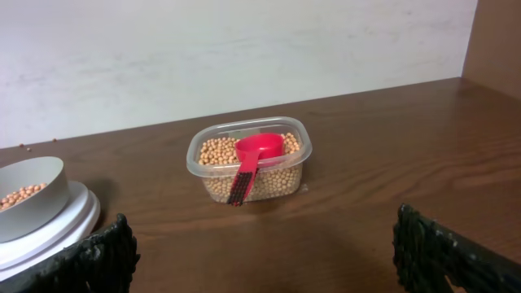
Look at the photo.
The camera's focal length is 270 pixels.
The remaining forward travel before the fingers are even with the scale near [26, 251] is 14 centimeters.
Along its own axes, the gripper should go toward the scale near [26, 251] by 25 centimeters to the left and 15 centimeters down.
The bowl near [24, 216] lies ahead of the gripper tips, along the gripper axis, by 15 centimeters.
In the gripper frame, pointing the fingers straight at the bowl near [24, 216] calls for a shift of 25 centimeters to the left and 12 centimeters down.
